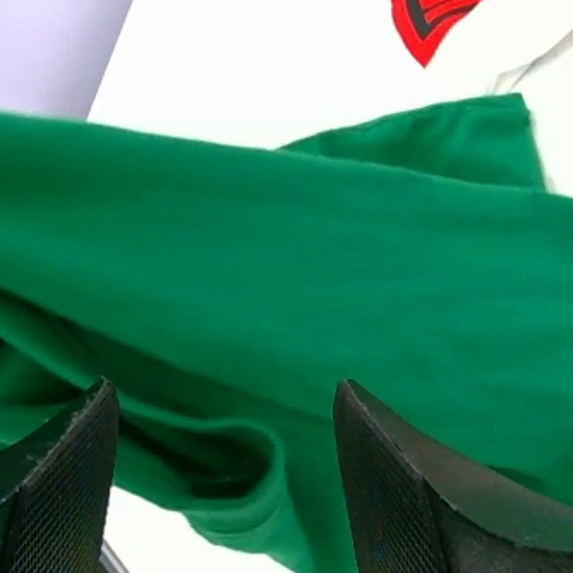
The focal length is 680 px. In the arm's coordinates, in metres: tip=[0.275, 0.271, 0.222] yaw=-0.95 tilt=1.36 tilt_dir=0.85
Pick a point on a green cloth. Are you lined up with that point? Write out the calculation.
Green cloth: at (357, 292)
Where the gripper would land if lowered vertically: (452, 435)
Error right in the picture ≈ -0.002 m
Error up in the picture ≈ 0.037 m
Picture right, in the arm's axes = (cos(yaw), sin(yaw)) = (cos(-0.95), sin(-0.95)) = (0.582, -0.813)
Picture up, in the arm's axes = (-sin(yaw), cos(yaw)) = (0.813, 0.582)
Move = error right × picture right + error up × picture up = -0.002 × (0.582, -0.813) + 0.037 × (0.813, 0.582) = (0.029, 0.023) m
New position = tip + move = (0.275, 0.271) + (0.029, 0.023) = (0.304, 0.294) m
Length of the move = √(0.029² + 0.023²) = 0.037 m
Lined up (within 0.02 m)? 0.037 ≥ 0.02, so no
